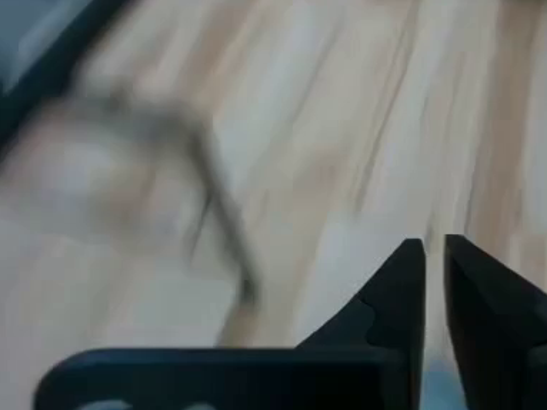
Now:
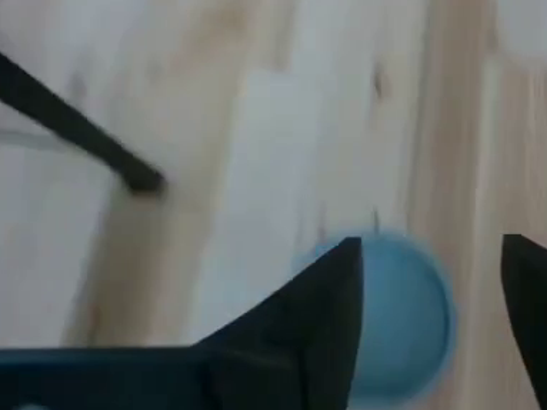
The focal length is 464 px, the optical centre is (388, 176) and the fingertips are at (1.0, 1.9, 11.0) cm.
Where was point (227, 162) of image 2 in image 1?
[309, 281]
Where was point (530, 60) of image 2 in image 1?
out of view
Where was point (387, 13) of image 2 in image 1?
[440, 186]
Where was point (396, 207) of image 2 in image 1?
[437, 343]
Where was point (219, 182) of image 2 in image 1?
[300, 296]
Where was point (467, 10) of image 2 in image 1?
[501, 192]
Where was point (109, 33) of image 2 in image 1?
[238, 165]
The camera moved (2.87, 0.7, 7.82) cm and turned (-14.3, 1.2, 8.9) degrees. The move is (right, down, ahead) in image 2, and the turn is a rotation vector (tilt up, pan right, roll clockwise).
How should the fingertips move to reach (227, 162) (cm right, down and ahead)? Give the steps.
In image 1: (309, 281)
Lens distortion: small
Corrected for the turn = (309, 281) rotated by (14.3, -1.2, -8.9) degrees = (309, 175)
Disparity in x = 309 − 227 = 82 px
Pixels from centre = 309 − 388 = -79 px
Depth = (focal length × move right − pixels from centre × move ahead) ÷ disparity = (464 × 2.87 − (-79) × 7.82) ÷ 82 = (1331.68 − (-617.78)) ÷ 82 = 1949.46 ÷ 82 = 23.8 cm
Right of the camera = (x − centre x) × depth ÷ focal length = (227 − 388) × 23.8 ÷ 464 = -8.3 cm
Down from the camera = (y − centre y) × depth ÷ focal length = (162 − 176) × 23.8 ÷ 464 = -0.7 cm
From the fingertips = (right, down, depth) − fingertips = (-8.3, -0.7, 23.8) − (1.0, 1.9, 11.0) = (-9.3, -2.6, 12.8) cm
Between the fingers? no
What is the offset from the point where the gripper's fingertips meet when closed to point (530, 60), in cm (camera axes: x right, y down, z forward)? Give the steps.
In image 1: out of view, so can't triangulate
Depth by eye ≈ 27.3 cm
Right of the camera = (x − centre x) × depth ÷ focal length = (530 − 388) × 27.3 ÷ 464 = 8.4 cm
Down from the camera = (y − centre y) × depth ÷ focal length = (60 − 176) × 27.3 ÷ 464 = -6.8 cm
From the fingertips = (right, down, depth) − fingertips = (8.4, -6.8, 27.3) − (1.0, 1.9, 11.0) = (7.4, -8.7, 16.3) cm
Between the fingers? no
